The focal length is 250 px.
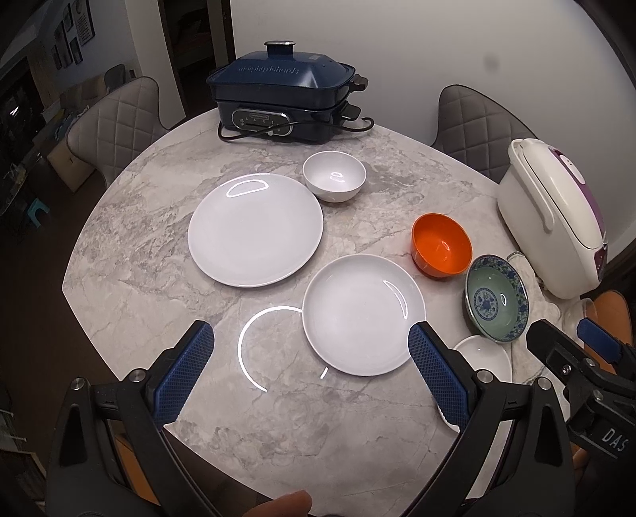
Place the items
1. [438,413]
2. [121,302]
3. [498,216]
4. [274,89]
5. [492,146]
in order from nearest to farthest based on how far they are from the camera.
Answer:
[438,413] < [121,302] < [274,89] < [498,216] < [492,146]

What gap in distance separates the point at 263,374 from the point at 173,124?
2.427 metres

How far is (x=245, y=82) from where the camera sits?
1.324ft

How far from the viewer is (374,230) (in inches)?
15.95

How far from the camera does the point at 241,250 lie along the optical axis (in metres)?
0.380

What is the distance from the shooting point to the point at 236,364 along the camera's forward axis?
295 mm

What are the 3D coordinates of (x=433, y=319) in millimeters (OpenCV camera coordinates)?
(185, 98, 330)

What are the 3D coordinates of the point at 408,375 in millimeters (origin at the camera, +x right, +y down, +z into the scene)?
(136, 166, 290)

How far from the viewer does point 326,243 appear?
0.391 meters

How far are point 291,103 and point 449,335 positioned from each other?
507 mm

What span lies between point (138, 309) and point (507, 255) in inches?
27.51

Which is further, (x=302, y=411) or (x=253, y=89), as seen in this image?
(x=253, y=89)

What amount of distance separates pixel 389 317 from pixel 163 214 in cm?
44.3

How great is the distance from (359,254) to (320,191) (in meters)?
0.121

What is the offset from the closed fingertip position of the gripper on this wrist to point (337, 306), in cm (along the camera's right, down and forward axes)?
(3.8, 3.7, 20.9)

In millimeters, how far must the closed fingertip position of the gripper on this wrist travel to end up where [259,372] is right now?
211

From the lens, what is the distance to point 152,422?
4.5 cm

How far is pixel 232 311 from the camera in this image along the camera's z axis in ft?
1.087

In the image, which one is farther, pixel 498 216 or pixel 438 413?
pixel 498 216

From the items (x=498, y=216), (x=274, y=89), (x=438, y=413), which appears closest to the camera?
(x=438, y=413)

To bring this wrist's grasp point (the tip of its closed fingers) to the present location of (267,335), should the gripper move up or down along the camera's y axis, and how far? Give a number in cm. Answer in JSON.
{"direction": "down", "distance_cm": 7.4}

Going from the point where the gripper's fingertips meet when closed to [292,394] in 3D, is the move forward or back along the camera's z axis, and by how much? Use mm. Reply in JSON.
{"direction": "forward", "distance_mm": 148}

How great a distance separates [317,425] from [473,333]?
0.275 meters

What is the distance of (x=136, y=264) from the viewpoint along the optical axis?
0.361m

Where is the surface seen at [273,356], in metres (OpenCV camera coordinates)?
(-0.049, 0.134, 0.303)

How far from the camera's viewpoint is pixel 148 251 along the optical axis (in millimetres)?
375

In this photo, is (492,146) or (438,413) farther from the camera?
(492,146)
